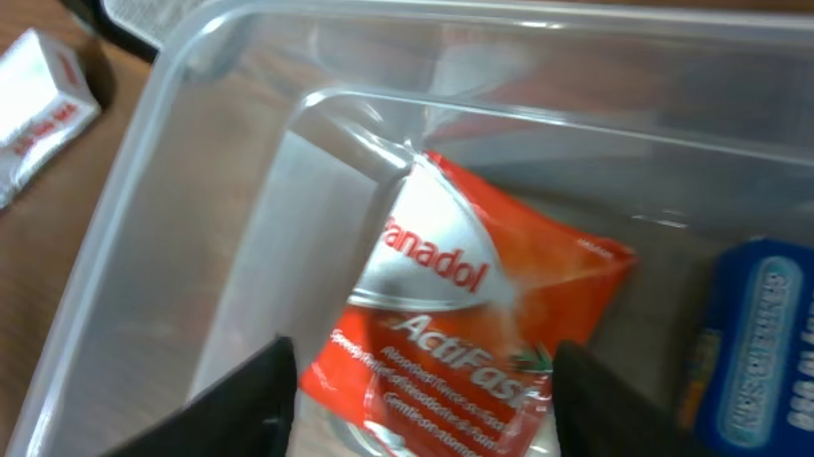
To slide the blue packet @ 770,390 horizontally in the image until it touches the red Panadol packet @ 488,283, which way does the blue packet @ 770,390 move, right or left?
left

If the blue packet @ 770,390 slid straight toward the gripper, which way would it move across this image, left or right?
left

